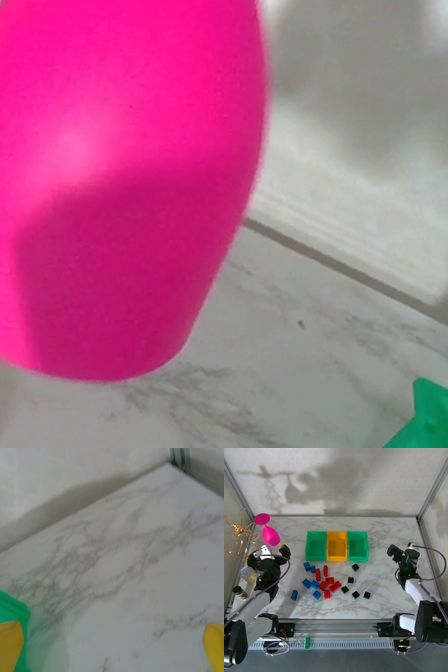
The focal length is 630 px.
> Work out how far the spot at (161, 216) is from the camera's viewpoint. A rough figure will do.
Approx. 141 mm.
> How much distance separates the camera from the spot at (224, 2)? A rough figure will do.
Approx. 131 mm.
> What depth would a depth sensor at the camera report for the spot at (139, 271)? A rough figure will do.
Approx. 145 mm.
